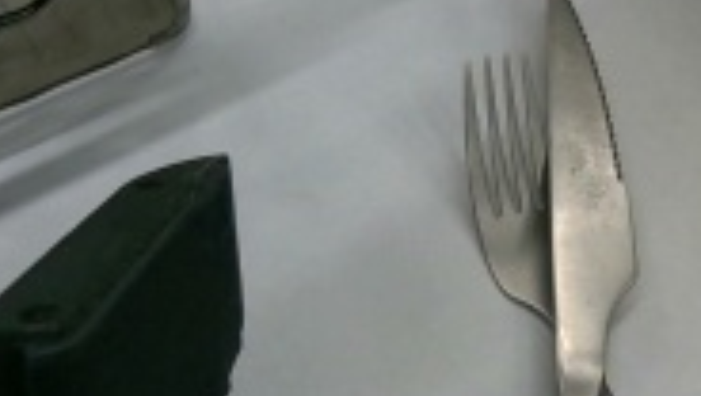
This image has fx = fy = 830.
Give an estimate of the distance between the spot at pixel (257,367) and the spot at pixel (668,28). (Unit: cm) No need to be exact.
=> Around 16 cm.
Identify the one closer to the camera: the spot at pixel (626,74) or the spot at pixel (123,1).
=> The spot at pixel (123,1).
Is the spot at pixel (17,158) in front of the spot at pixel (668,28), as seen from the camera?
=> Yep.
How far does the spot at pixel (542,97) lie from the point of view of this shot? (Unit: cm) No need to be exact.
=> Around 23 cm.
From the camera's point of view, is the spot at pixel (600,9) or the spot at pixel (257,367) farther away?
=> The spot at pixel (600,9).
Tell me how far it is between the spot at pixel (542,97) and the spot at pixel (123,1). (Unit: cm) No need to be exact.
=> Around 11 cm.
